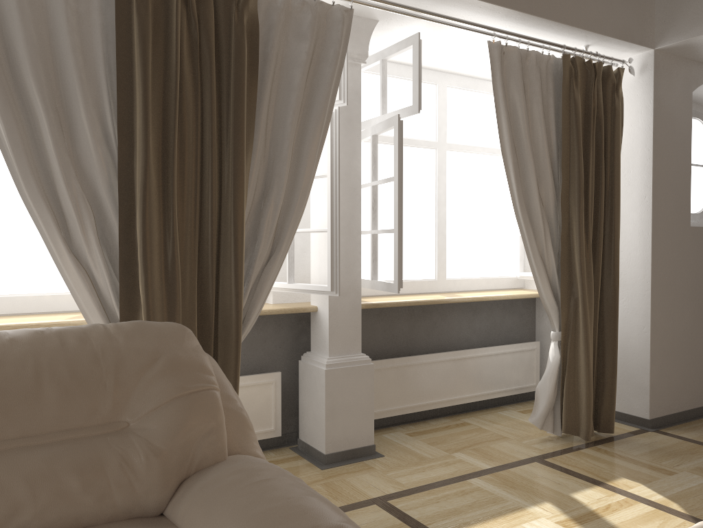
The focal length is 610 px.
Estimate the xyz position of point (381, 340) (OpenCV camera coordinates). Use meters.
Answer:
(0.18, 0.47, 3.77)

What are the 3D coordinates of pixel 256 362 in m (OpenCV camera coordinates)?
(-0.52, 0.54, 3.34)

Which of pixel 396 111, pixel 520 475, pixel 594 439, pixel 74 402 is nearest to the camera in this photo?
pixel 74 402

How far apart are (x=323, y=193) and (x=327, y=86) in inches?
25.3

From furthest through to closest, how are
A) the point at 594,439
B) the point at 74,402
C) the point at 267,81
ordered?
the point at 594,439 > the point at 267,81 > the point at 74,402

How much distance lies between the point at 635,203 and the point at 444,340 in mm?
1470

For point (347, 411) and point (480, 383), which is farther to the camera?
point (480, 383)

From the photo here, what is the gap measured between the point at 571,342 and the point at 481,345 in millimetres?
825

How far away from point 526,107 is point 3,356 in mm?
2865

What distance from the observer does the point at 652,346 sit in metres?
3.72

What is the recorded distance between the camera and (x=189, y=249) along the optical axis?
7.76 ft

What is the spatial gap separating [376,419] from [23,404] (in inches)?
101

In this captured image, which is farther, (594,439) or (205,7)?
(594,439)

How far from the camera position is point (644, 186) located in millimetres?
3727

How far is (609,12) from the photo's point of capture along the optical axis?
344 centimetres

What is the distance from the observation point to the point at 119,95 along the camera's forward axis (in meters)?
2.20

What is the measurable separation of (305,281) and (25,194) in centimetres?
165

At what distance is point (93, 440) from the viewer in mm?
1494

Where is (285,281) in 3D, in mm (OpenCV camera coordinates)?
(-368, 98, 3422)

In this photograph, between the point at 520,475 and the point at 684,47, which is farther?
the point at 684,47

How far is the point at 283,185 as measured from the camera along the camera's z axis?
8.46 feet

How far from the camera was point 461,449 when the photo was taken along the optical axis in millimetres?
3364

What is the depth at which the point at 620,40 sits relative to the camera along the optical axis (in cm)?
350
